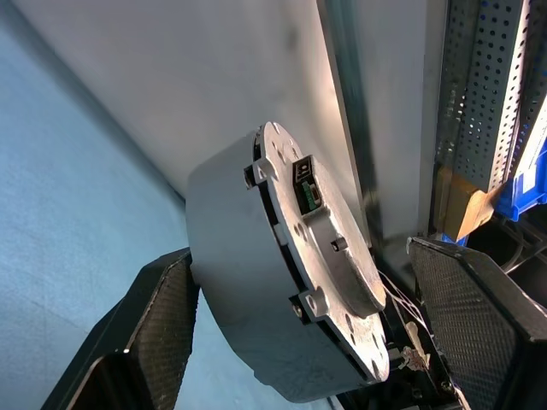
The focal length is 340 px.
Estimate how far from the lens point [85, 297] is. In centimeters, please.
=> 22.4 cm
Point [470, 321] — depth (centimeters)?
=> 7.5 cm
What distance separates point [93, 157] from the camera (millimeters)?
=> 382 mm
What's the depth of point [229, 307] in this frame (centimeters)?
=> 8.3 cm
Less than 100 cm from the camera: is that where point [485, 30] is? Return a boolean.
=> true
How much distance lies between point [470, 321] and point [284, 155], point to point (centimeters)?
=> 6.7 cm
